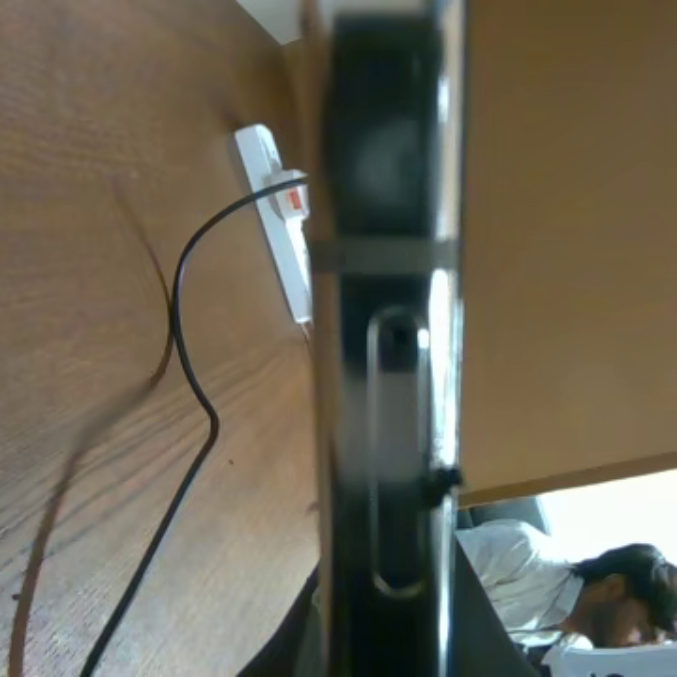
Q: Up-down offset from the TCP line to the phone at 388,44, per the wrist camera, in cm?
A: up 7.2
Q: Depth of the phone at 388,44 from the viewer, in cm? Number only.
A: 5.2
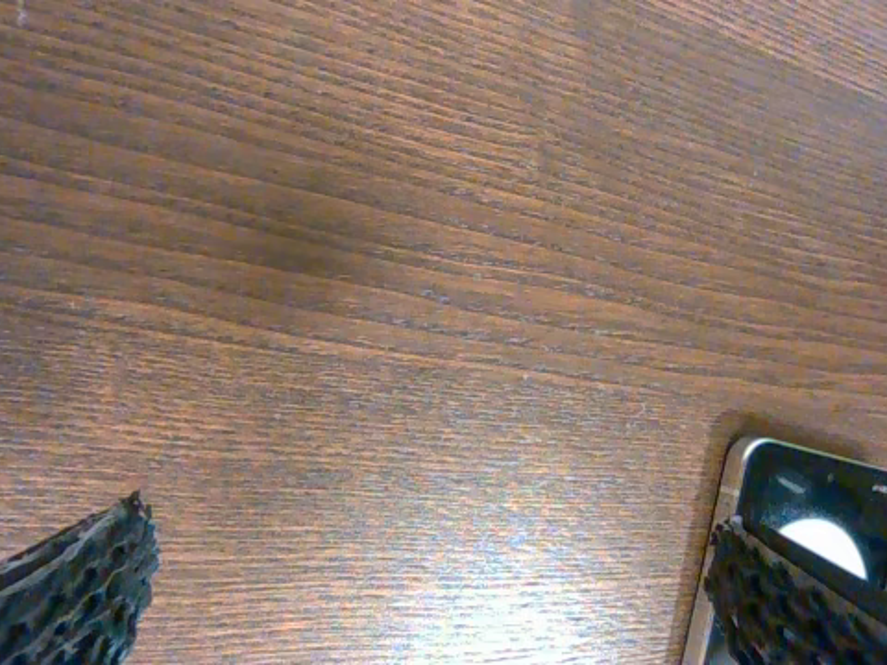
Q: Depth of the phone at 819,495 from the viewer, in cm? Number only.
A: 18.0
